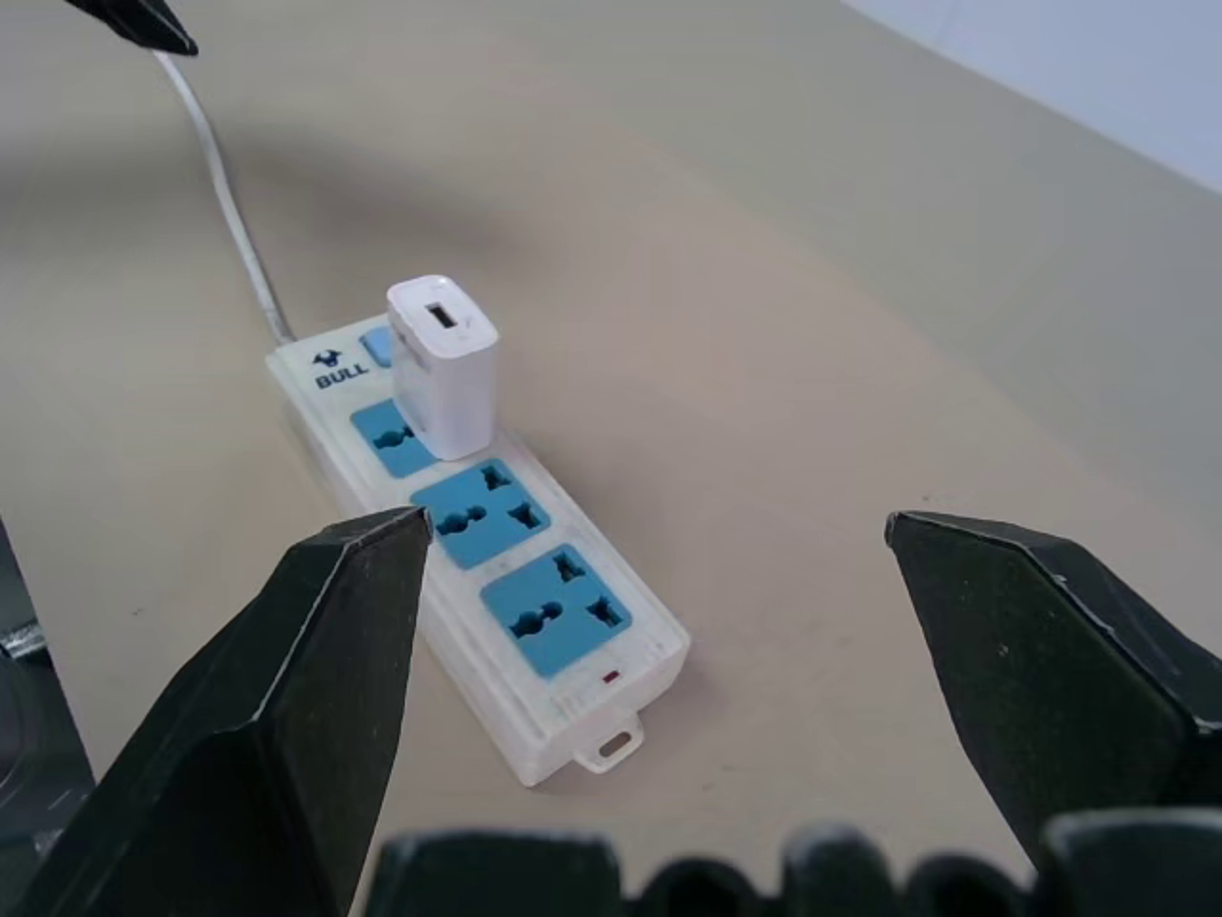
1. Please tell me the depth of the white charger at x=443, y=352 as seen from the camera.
The depth is 22.2 cm.
